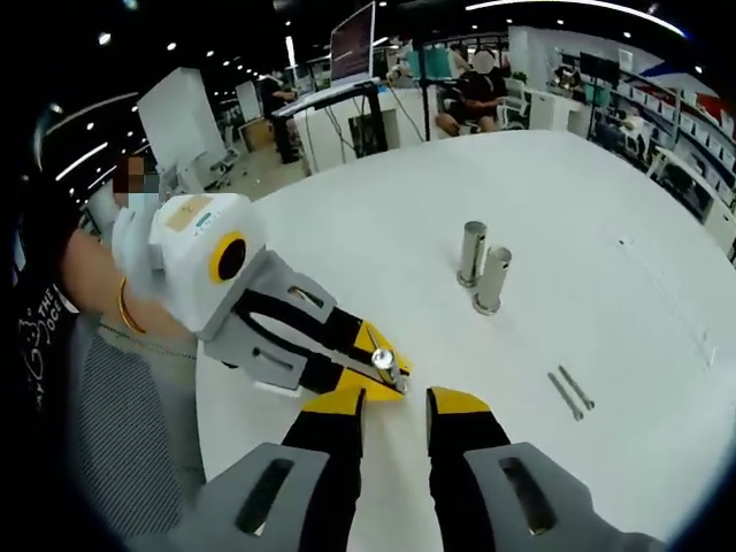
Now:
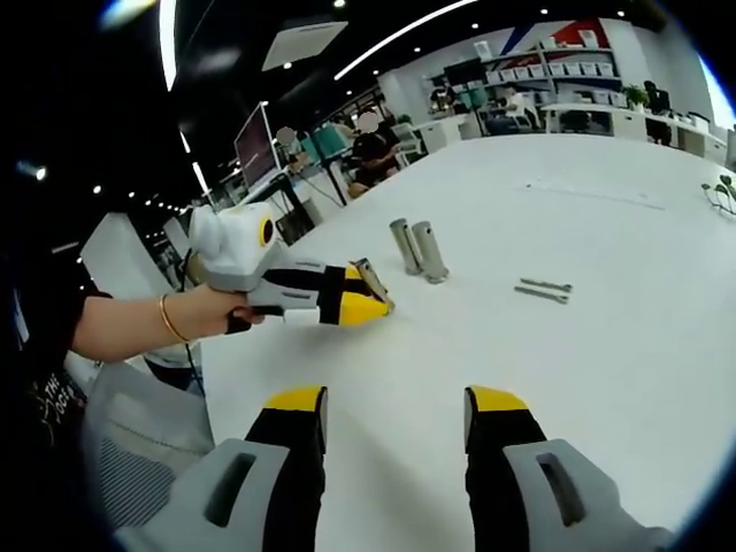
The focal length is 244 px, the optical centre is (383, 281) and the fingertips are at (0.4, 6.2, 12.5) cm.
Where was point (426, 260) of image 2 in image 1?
[485, 279]
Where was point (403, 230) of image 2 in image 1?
[477, 239]
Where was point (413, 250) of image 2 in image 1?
[477, 262]
